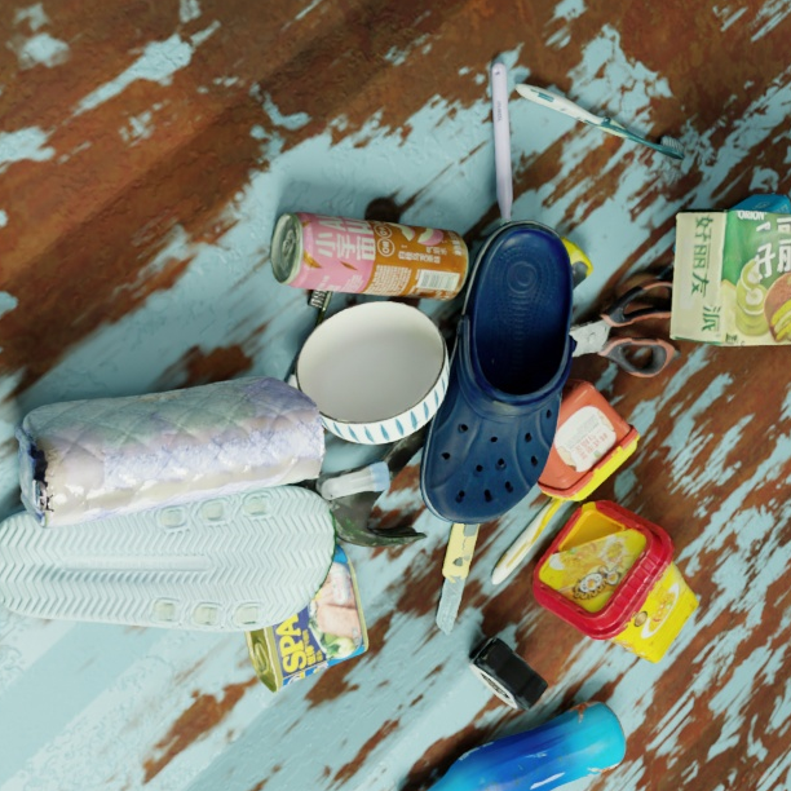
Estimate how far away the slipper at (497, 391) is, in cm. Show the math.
Edge pixels: (546, 226), (466, 525)
Real size parallel to the image plane ≈ 24.6 cm
Size in pixels = √((546 − 466)² + (525 − 226)²) = 310 px
Focal length ≈ 1190 px
Distance from the camera = focal length × real size ÷ size in pixels = 1190 × 24.6 ÷ 310 = 94.4 cm
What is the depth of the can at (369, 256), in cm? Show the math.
Edge pixels: (271, 246), (468, 269)
Real size parallel to the image plane ≈ 15.5 cm
Size in pixels = √((468 − 271)² + (269 − 246)²) = 198 px
Distance from the camera = focal length × real size ÷ size in pixels = 1190 × 15.5 ÷ 198 = 93.2 cm
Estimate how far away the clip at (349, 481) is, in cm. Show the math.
Edge pixels: (320, 495), (390, 472)
Real size parallel to the image plane ≈ 5.8 cm
Size in pixels = √((390 − 320)² + (495 − 472)²) = 74 px
Distance from the camera = focal length × real size ÷ size in pixels = 1190 × 5.8 ÷ 74 = 93.3 cm
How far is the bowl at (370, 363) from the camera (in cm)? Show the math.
Edge pixels: (291, 381), (449, 380)
Real size parallel to the image plane ≈ 12.3 cm
Size in pixels = √((449 − 291)² + (381 − 380)²) = 158 px
Distance from the camera = focal length × real size ÷ size in pixels = 1190 × 12.3 ÷ 158 = 92.6 cm
